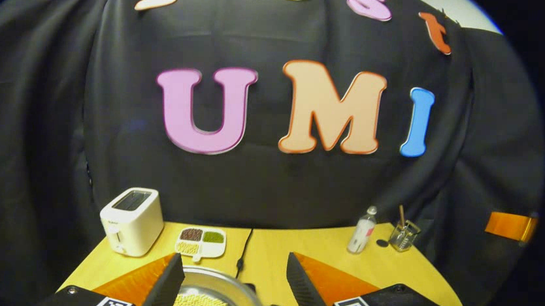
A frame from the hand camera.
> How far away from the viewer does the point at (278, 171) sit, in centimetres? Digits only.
65.5
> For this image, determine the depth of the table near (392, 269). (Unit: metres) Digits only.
0.514
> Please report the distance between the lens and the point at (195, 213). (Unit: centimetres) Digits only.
67.3
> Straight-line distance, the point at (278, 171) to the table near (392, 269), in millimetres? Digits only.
559
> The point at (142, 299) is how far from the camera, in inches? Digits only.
2.3
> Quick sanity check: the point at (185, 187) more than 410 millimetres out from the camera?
yep
